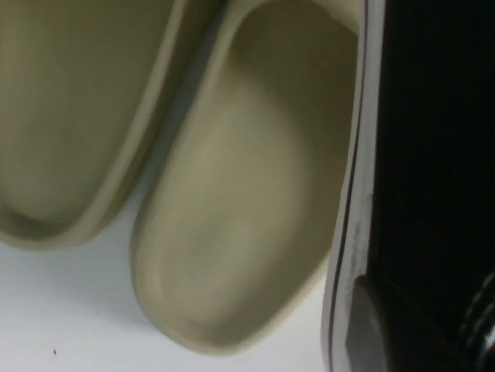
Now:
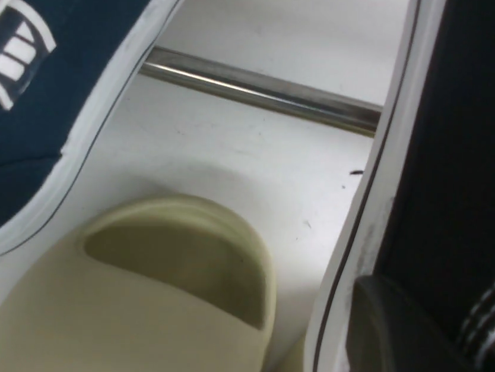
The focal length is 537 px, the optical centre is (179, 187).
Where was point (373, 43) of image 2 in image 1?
out of view
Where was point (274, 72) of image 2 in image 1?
out of view
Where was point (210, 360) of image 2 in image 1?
out of view
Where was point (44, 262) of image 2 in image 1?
out of view
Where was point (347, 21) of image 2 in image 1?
out of view
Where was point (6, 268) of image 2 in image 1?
out of view
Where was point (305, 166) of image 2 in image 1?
out of view
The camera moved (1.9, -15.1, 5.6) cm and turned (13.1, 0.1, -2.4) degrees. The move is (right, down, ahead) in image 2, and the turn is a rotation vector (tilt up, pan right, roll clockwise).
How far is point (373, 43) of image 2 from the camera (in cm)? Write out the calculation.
In image 1: out of view, so can't triangulate
Estimated depth ≈ 25.3 cm
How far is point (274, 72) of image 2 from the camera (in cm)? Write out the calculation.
In image 1: out of view, so can't triangulate
Estimated depth ≈ 25.5 cm
